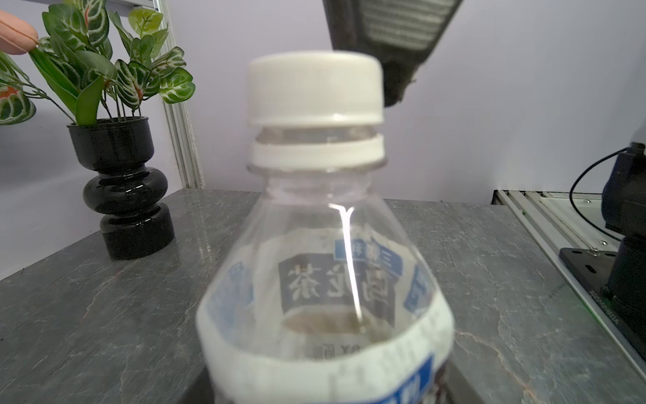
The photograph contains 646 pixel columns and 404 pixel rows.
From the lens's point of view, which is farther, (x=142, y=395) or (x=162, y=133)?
(x=162, y=133)

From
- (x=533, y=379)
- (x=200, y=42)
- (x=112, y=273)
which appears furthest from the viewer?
(x=200, y=42)

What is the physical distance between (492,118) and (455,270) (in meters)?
0.333

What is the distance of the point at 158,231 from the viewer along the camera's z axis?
420 millimetres

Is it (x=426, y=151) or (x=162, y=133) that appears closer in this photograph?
(x=426, y=151)

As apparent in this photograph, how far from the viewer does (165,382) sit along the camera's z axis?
23.8 cm

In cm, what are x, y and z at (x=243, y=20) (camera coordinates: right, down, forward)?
(-16.7, -35.6, 57.3)

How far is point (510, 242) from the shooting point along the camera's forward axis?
394mm

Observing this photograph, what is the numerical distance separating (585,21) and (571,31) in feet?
0.071

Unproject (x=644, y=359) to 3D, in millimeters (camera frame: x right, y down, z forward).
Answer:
(263, 120, 233)

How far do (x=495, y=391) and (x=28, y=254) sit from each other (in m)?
0.625

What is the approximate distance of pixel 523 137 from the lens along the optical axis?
0.530 metres

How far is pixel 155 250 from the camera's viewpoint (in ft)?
1.377

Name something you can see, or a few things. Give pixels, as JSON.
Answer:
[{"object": "white round plastic cap", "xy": [313, 90]}]

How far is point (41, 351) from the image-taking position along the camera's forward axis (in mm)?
273

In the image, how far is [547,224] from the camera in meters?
0.437

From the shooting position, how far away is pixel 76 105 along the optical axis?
31.7cm

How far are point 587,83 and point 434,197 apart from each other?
315mm
